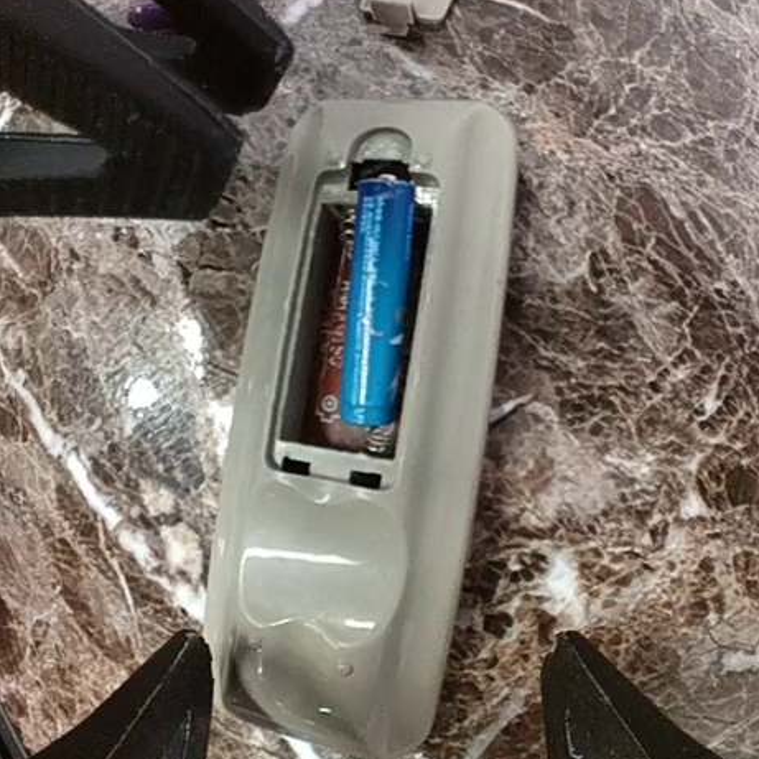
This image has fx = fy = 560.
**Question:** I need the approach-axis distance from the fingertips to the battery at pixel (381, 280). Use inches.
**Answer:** About 1.2 inches.

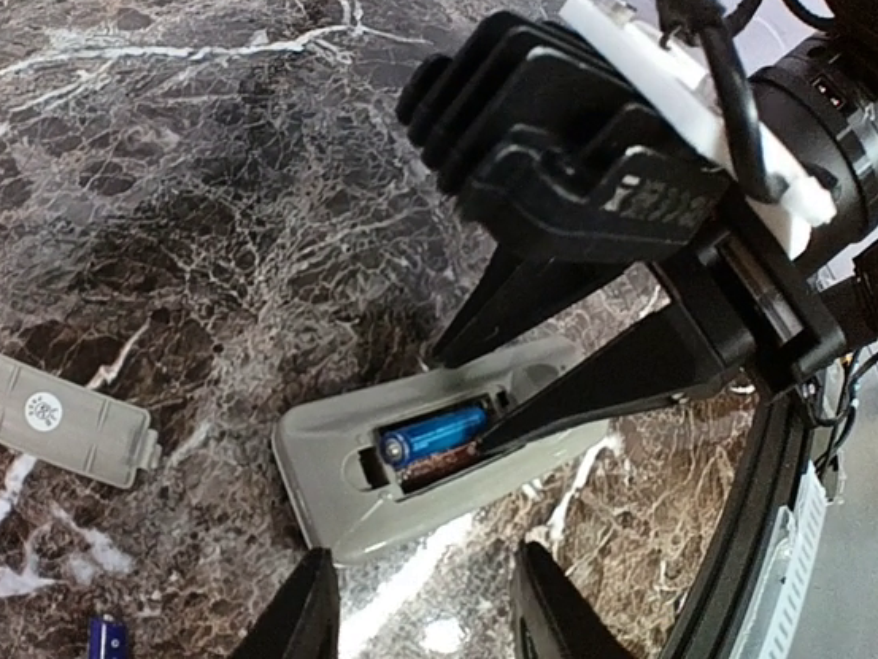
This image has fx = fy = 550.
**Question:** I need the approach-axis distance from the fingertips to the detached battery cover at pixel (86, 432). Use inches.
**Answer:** About 1.5 inches.

